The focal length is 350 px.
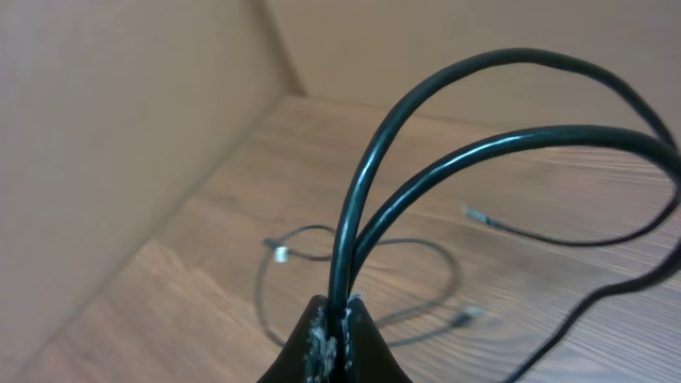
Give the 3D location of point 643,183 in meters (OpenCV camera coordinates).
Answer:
(0.330, -0.010, 0.374)

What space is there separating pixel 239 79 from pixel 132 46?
0.187 metres

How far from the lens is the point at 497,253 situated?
37.4cm

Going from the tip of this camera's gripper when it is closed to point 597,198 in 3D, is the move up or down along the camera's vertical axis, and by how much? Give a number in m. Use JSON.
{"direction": "up", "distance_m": 0.027}

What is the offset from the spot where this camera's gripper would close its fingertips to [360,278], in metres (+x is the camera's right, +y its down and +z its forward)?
(0.023, 0.067, 0.309)

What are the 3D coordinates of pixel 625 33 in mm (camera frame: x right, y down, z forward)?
(268, -150, 323)

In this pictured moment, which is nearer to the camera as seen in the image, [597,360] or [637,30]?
[597,360]

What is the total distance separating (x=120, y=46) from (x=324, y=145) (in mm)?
323

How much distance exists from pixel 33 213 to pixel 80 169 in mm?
76

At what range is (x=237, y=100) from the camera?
647 millimetres

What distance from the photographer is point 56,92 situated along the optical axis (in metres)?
0.435

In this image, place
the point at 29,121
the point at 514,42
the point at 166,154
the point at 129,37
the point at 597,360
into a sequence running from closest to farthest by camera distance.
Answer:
the point at 597,360 → the point at 514,42 → the point at 29,121 → the point at 129,37 → the point at 166,154

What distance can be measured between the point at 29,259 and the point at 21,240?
0.027 metres

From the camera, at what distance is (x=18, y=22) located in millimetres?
395

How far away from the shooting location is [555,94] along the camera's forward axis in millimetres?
402

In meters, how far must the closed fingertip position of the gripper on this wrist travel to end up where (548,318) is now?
0.308

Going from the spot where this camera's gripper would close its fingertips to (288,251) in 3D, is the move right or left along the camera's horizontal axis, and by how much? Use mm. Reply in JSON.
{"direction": "left", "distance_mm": 69}

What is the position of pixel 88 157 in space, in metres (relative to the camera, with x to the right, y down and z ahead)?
(-0.353, -0.048, 0.479)

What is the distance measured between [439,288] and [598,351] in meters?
0.141

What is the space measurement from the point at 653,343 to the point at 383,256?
25.0 centimetres

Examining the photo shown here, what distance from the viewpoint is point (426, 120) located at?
1.783 ft

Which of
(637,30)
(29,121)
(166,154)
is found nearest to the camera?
(637,30)

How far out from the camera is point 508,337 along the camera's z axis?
32.0 cm

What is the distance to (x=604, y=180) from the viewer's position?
1.277 feet

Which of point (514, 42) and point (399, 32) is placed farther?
point (399, 32)

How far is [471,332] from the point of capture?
332 millimetres
